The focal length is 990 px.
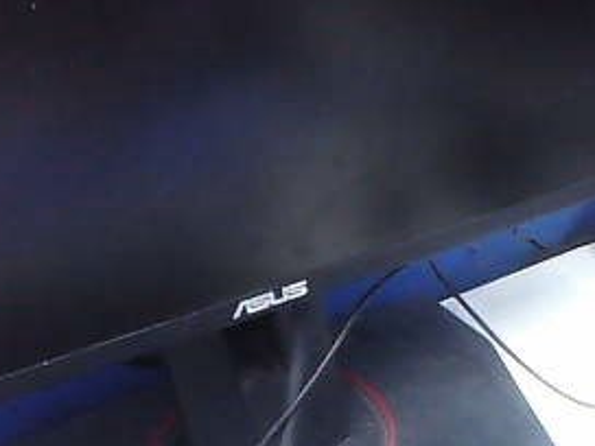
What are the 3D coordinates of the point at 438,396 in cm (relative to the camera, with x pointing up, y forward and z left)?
(-9.1, 51.1, -7.3)

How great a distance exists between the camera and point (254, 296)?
1.307ft

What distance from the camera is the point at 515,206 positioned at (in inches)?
16.67

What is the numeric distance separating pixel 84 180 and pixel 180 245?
0.147 ft

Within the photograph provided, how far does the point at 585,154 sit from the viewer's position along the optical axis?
0.421 metres

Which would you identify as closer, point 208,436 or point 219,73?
point 219,73

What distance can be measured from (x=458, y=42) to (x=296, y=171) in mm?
79

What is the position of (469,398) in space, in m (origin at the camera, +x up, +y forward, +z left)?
(-0.091, 0.507, -0.088)

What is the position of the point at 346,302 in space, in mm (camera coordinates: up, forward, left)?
(-46, 570, -28)

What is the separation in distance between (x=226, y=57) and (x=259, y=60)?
0.46 inches

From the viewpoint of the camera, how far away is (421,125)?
1.265 feet

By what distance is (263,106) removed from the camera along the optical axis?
35.8 cm

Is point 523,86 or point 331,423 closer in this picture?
point 523,86

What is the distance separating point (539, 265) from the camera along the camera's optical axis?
24.13 inches

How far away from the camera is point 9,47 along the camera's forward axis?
0.319m

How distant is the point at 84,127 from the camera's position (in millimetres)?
339

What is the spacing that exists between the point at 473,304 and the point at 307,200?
0.235 m

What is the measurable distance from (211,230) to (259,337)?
0.305 feet

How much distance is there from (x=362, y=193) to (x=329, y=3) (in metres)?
0.080

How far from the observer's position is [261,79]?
35.3 cm
